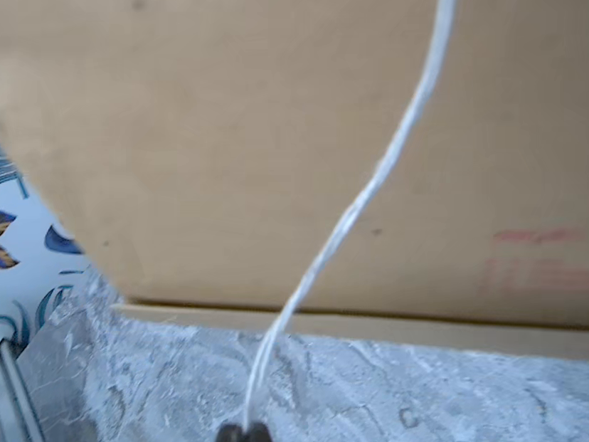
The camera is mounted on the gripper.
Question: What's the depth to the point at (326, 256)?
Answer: 16.5 cm

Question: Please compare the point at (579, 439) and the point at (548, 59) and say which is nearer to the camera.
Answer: The point at (548, 59)

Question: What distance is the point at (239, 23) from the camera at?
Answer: 11.0 cm

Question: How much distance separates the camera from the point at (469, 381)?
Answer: 34.6 cm

